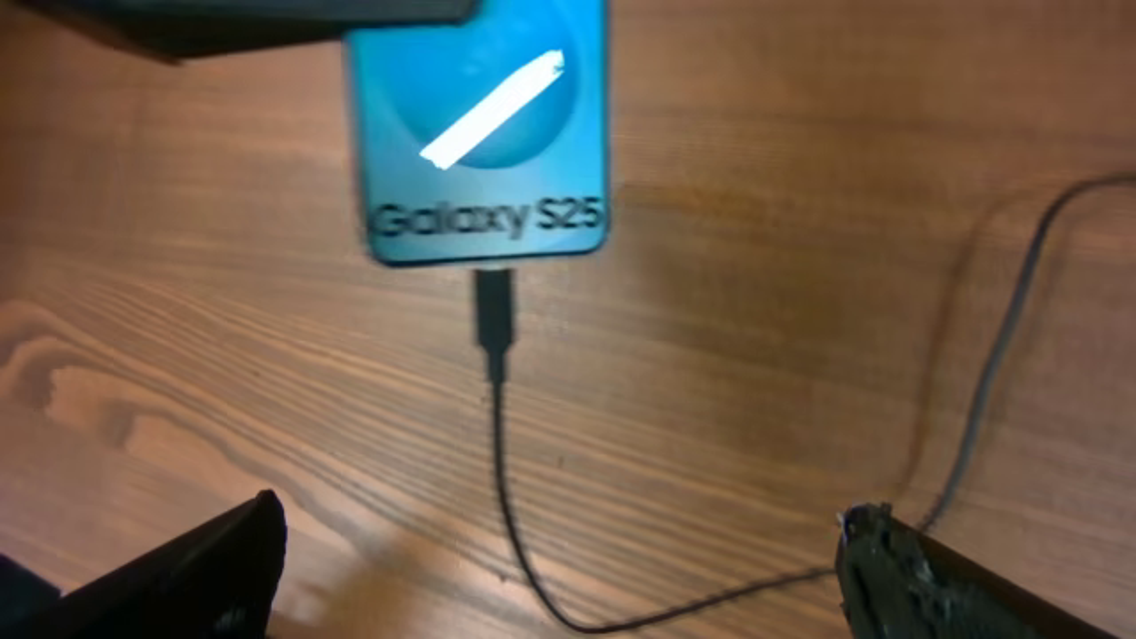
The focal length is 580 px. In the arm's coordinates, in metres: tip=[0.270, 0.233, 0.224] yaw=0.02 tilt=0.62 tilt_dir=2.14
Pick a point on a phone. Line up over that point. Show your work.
Phone: at (480, 96)
Going straight down, the gripper lands at: (714, 420)
Error right in the image ≈ -0.039 m
Error up in the image ≈ 0.099 m
Image right, in the arm's axes = (cos(yaw), sin(yaw)) = (cos(0.02), sin(0.02)) = (1.000, 0.020)
Image up, in the arm's axes = (-sin(yaw), cos(yaw)) = (-0.020, 1.000)
Move = error right × image right + error up × image up = -0.039 × (1.000, 0.020) + 0.099 × (-0.020, 1.000) = (-0.041, 0.098) m
New position = tip + move = (0.270, 0.233) + (-0.041, 0.098) = (0.229, 0.331) m
Distance to move = √((-0.041)² + 0.098²) = 0.106 m
Lined up already (within 0.02 m)? 0.106 ≥ 0.02, so no
